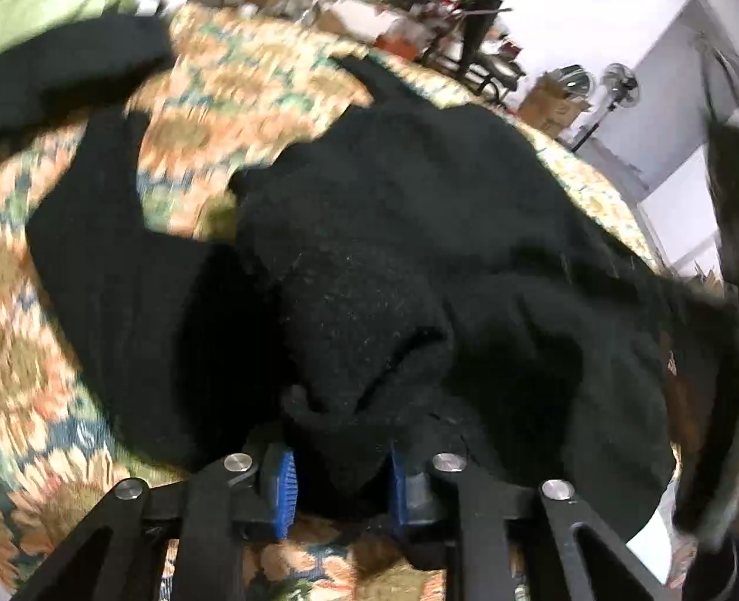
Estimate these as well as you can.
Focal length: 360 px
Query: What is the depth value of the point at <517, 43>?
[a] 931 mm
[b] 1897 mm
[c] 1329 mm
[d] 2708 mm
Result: b
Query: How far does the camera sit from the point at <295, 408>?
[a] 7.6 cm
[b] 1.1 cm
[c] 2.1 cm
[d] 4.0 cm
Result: a
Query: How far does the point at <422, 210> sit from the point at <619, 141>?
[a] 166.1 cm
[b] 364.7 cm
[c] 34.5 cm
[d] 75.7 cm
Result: b
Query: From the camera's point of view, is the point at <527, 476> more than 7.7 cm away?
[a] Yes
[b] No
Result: a
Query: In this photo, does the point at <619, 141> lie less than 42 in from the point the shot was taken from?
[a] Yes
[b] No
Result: b
